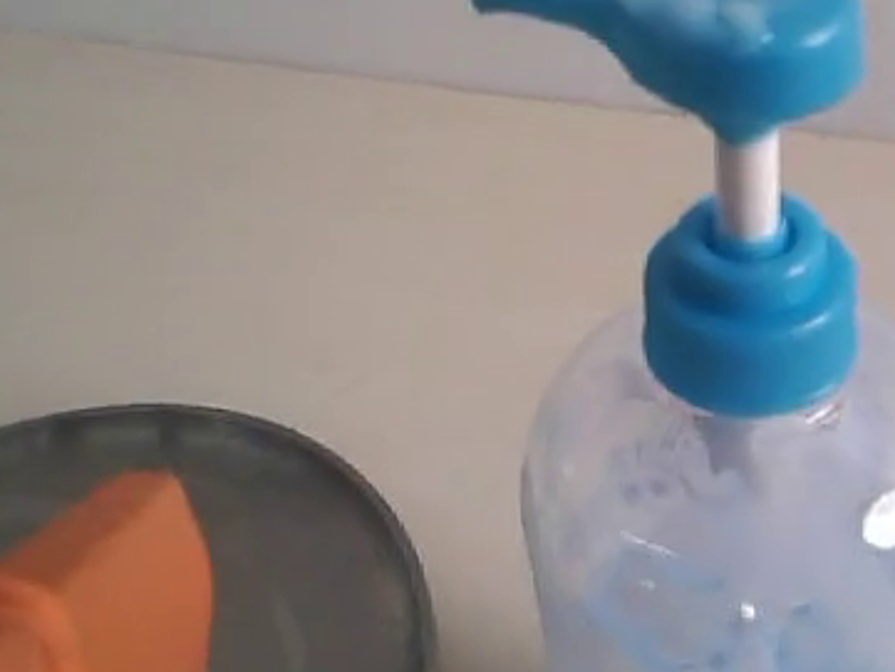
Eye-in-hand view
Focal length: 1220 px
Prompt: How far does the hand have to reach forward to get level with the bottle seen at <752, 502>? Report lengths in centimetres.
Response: 6.7 cm.

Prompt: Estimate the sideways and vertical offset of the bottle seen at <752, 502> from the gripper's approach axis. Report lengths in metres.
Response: Right: 0.023 m; down: 0.038 m.

